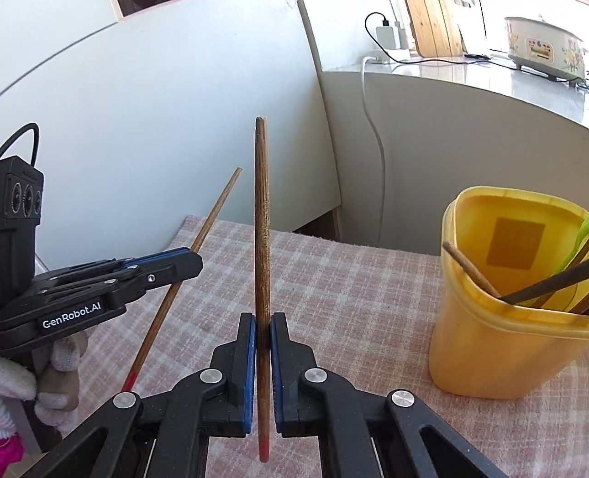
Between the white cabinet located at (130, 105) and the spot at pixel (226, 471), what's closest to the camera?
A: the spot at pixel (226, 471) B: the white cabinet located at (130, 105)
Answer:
A: the spot at pixel (226, 471)
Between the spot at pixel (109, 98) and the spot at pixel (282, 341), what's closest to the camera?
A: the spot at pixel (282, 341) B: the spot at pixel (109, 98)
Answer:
A: the spot at pixel (282, 341)
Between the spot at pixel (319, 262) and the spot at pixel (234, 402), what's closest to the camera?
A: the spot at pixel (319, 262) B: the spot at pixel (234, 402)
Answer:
B: the spot at pixel (234, 402)
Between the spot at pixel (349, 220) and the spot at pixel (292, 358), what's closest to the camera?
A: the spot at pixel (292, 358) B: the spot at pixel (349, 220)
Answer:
A: the spot at pixel (292, 358)
